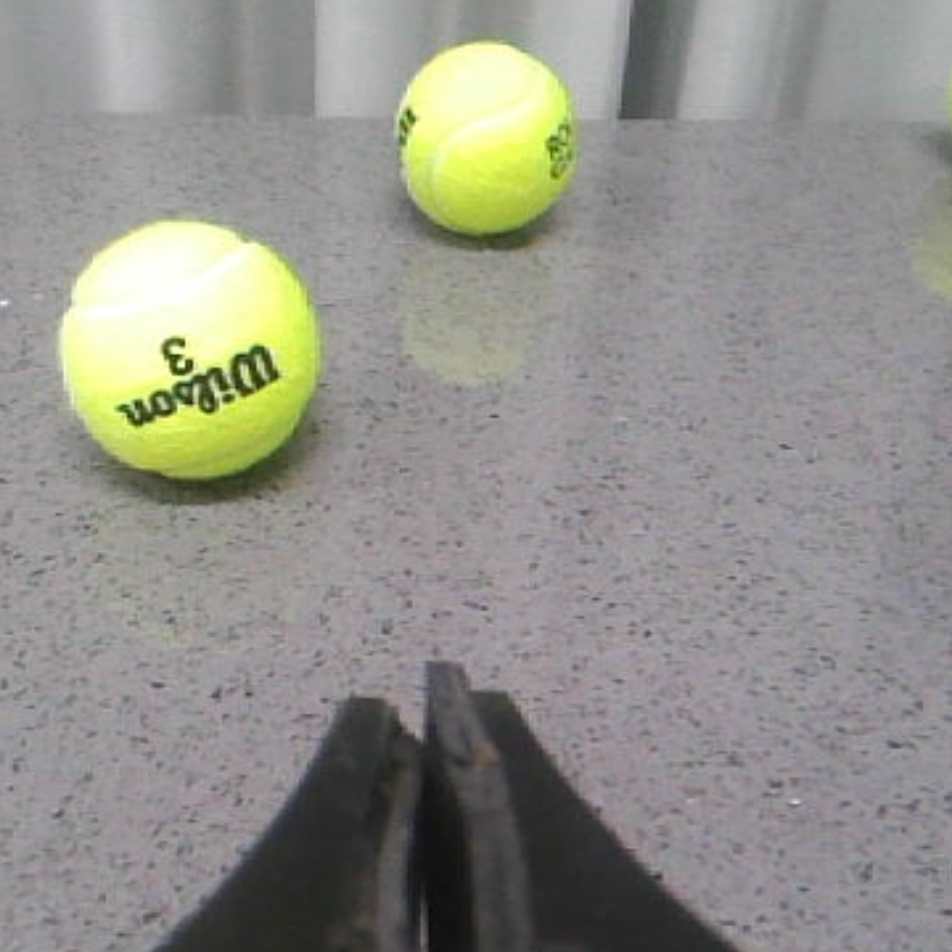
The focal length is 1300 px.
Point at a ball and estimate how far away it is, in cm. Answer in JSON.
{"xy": [189, 339], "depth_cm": 31.4}
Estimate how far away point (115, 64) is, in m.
0.566
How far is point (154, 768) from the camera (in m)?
0.271
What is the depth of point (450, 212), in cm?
46.5
